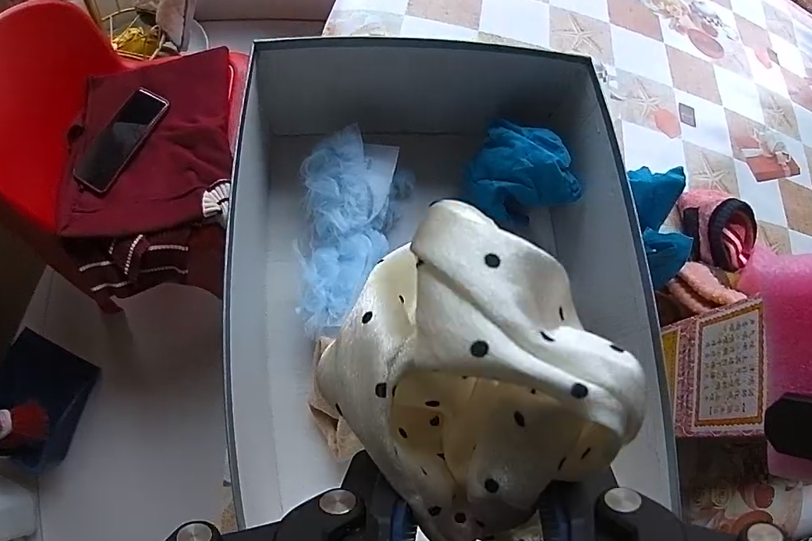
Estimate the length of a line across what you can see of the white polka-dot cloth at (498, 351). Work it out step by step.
Physical span ≈ 4.7 cm
Edge pixels: (370, 453), (570, 295)
Span in pixels = √((570 − 370)² + (453 − 295)²) = 255 px
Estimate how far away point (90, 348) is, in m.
0.693
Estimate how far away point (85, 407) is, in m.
0.662
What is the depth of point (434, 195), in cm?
32.2
